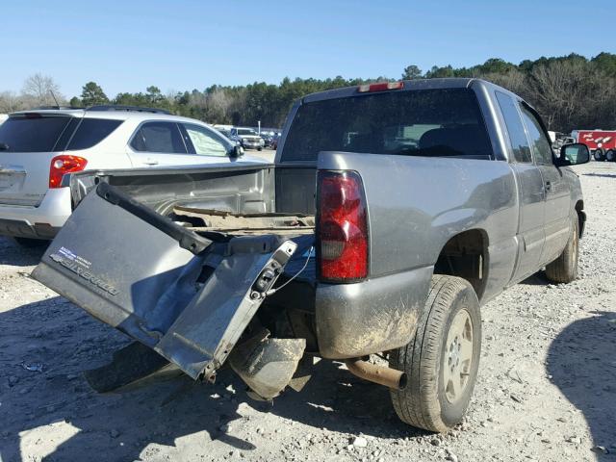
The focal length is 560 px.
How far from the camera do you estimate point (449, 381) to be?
304cm

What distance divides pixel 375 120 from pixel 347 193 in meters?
2.04

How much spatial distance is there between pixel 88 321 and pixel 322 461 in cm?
286

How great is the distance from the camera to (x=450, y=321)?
9.61 ft

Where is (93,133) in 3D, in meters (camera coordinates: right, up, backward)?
(-2.56, 1.17, -6.66)

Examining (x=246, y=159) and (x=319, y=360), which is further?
(x=246, y=159)

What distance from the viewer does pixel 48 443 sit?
2975 millimetres

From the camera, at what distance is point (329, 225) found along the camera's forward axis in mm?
2371

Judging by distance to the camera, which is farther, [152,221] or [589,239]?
[589,239]

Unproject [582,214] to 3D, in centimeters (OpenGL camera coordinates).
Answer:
(316, 19, -639)

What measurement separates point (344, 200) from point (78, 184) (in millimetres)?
1553

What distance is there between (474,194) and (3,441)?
290 centimetres

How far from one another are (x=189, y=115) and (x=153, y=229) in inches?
3009

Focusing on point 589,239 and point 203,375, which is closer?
point 203,375

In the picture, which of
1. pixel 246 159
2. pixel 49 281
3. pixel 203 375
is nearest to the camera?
pixel 203 375

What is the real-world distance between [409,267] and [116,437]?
1.84 metres

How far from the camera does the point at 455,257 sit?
363cm

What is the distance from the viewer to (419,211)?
2672mm

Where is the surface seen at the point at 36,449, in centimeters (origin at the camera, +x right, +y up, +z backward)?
(-142, -114, -291)

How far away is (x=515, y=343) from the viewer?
446 centimetres

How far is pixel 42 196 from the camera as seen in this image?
6242 mm

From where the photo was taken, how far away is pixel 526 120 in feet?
15.4

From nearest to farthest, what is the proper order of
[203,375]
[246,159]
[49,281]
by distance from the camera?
[203,375]
[49,281]
[246,159]
